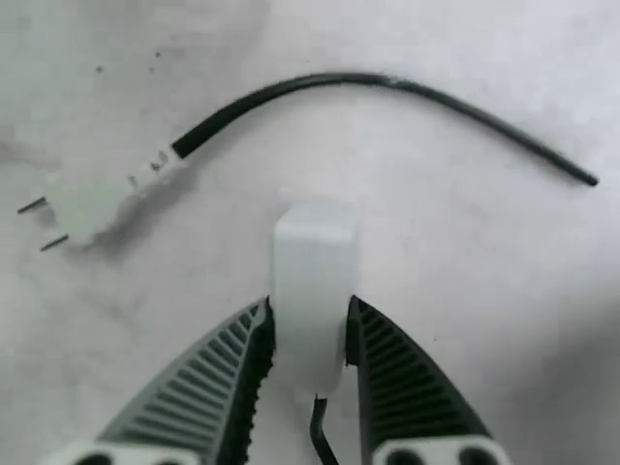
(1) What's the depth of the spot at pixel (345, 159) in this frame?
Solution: about 12.8 cm
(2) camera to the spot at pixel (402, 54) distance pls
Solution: about 11.7 cm
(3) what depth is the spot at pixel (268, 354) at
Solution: about 11.7 cm
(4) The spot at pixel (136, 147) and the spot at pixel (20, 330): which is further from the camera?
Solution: the spot at pixel (20, 330)
